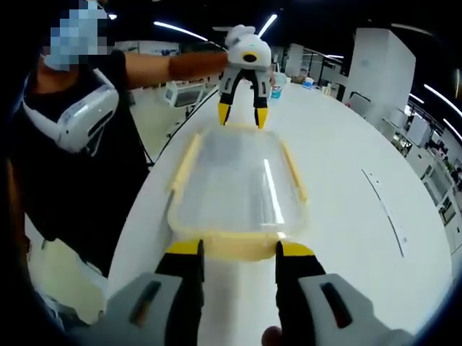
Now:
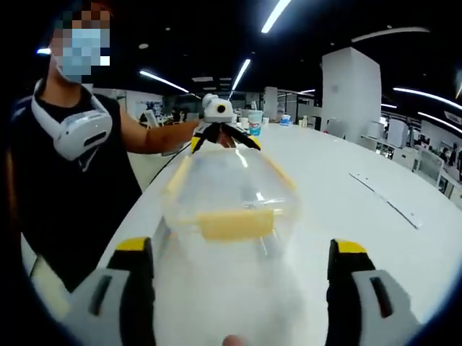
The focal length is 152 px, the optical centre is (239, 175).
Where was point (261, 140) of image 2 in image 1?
[281, 105]
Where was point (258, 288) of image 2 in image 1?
[250, 284]
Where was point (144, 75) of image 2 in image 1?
[158, 25]
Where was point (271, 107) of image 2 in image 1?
[294, 64]
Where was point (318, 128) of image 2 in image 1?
[341, 98]
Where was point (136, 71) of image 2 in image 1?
[150, 22]
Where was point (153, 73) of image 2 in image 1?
[169, 22]
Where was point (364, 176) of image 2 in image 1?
[375, 177]
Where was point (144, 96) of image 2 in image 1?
[159, 44]
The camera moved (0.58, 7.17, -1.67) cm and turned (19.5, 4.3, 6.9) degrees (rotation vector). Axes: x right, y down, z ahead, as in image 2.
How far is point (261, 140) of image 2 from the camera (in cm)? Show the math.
Match in image 1: (281, 105)
Lens distortion: too large to triangulate
Depth ≈ 79.5 cm
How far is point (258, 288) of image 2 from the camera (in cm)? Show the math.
Match in image 1: (250, 284)
Lens distortion: too large to triangulate
Depth ≈ 12.3 cm
